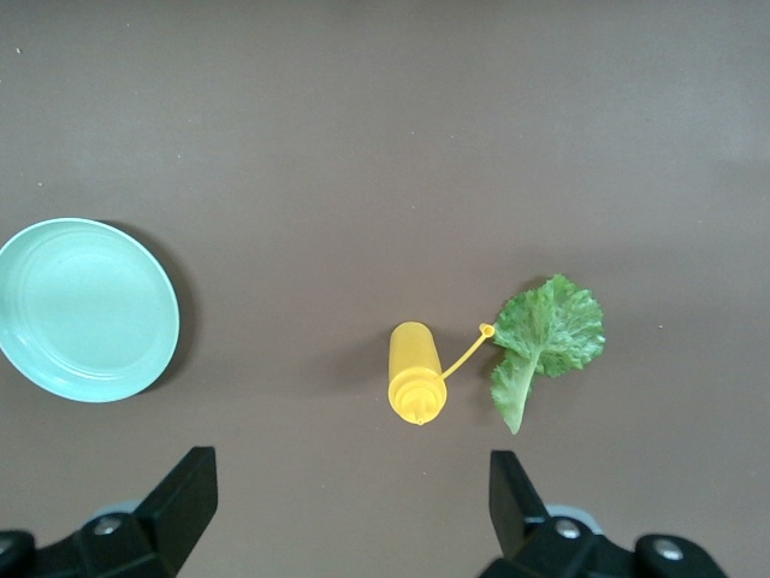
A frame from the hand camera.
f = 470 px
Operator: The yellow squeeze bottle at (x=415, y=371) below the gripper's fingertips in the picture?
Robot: No.
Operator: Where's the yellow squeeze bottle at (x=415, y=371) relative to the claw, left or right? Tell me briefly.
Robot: Right, that's it.
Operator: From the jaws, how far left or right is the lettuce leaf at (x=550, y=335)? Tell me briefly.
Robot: 0.185 meters to the right.
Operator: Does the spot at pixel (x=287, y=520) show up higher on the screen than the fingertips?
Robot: No.
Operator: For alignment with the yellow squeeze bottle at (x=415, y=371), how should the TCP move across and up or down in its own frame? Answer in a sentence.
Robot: To line the gripper up with the yellow squeeze bottle at (x=415, y=371) in its own frame, it should move 0.035 meters to the right and 0.030 meters down.
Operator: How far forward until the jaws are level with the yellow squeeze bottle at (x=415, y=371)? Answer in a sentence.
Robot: The yellow squeeze bottle at (x=415, y=371) is 0.211 meters ahead.
